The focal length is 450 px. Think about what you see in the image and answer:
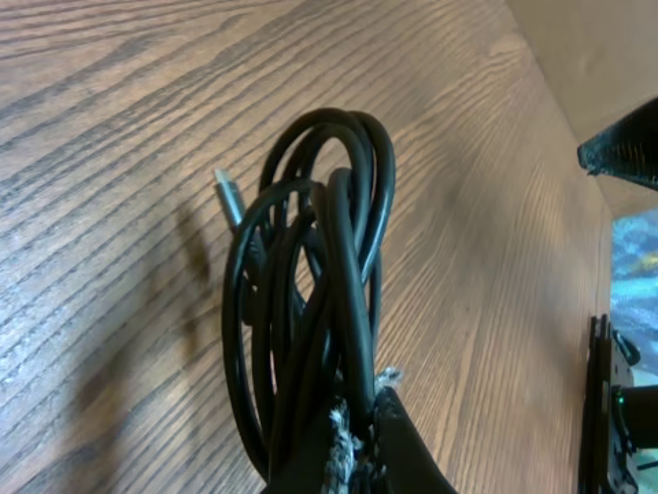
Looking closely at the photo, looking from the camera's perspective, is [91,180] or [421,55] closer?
[91,180]

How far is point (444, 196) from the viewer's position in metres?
0.390

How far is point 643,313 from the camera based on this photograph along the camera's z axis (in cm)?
96.8

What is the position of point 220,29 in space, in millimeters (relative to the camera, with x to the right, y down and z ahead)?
(-63, -127, 265)

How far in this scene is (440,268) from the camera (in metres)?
0.352

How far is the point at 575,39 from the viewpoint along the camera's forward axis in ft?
2.466

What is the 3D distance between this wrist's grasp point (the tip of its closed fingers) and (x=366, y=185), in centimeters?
4.7

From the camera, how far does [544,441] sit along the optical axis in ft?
1.263

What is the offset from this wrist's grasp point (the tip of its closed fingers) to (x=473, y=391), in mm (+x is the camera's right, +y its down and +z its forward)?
(103, 77, 237)

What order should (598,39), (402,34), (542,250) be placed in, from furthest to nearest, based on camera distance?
1. (598,39)
2. (542,250)
3. (402,34)

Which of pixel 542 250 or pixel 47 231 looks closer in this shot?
pixel 47 231

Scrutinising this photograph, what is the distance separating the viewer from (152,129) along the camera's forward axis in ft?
0.706

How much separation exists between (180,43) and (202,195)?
86 mm

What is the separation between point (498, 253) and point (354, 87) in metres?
0.217

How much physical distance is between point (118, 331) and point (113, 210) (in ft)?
0.163

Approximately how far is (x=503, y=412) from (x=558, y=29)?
2.343 feet

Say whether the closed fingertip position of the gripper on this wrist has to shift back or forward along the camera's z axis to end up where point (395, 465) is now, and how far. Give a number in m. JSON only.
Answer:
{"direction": "back", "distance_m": 0.035}

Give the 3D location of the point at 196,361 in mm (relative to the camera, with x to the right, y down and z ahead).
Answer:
(-56, 49, 195)

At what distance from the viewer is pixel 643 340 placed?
0.998 metres

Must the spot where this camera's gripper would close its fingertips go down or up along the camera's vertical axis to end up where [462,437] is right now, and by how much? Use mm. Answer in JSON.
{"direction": "down", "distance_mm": 100}

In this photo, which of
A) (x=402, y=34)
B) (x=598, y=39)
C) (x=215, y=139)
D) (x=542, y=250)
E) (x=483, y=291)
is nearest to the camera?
(x=215, y=139)

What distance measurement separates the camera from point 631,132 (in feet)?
0.921

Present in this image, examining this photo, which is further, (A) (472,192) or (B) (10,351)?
(A) (472,192)

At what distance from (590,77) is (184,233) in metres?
0.834

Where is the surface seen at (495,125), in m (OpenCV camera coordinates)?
(0.208, -0.151, 0.539)

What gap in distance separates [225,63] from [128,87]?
65mm

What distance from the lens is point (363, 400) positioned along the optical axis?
0.080 metres
